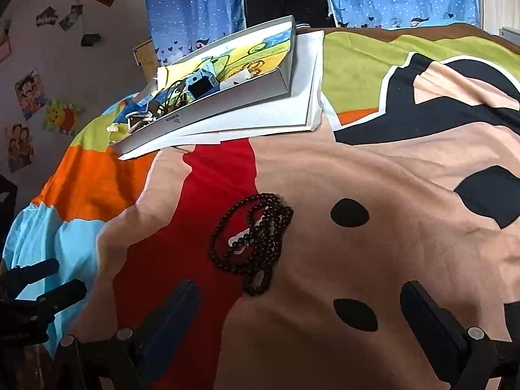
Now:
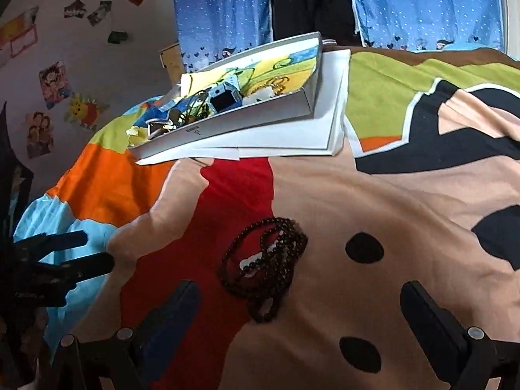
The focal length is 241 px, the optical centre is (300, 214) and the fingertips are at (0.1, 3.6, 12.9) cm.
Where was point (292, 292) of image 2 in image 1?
[282, 262]
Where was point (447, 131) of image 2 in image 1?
[423, 101]
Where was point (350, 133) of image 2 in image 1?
[327, 108]
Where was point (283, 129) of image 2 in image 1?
[261, 109]
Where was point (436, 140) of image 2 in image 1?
[413, 110]
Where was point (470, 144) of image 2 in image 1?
[448, 112]
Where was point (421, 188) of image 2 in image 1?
[401, 155]
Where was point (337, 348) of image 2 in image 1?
[332, 310]
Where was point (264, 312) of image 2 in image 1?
[256, 284]
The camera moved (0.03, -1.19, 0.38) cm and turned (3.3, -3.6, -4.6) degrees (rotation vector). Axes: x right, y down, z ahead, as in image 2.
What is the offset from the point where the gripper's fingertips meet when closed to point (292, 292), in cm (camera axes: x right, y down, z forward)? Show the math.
Match in image 1: (282, 262)
Lens distortion: too large to triangulate
Depth by eye: about 16.7 cm
Right of the camera: about -0.5 cm
Down from the camera: about 5.7 cm
From the fingertips = (right, down, depth) - fingertips = (-0.5, 5.7, 16.7) - (0.1, 3.6, 12.9) = (-0.6, 2.1, 3.8) cm
Would the fingertips close on that exact spot? no
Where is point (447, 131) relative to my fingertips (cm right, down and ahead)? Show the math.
Match in image 1: (423, 101)
Lens distortion: too large to triangulate
Depth by eye: about 23.1 cm
Right of the camera: about 17.2 cm
Down from the camera: about -9.7 cm
From the fingertips = (right, down, depth) - fingertips = (17.2, -9.7, 23.1) - (0.1, 3.6, 12.9) = (17.1, -13.3, 10.2) cm
Would the fingertips close on that exact spot? no
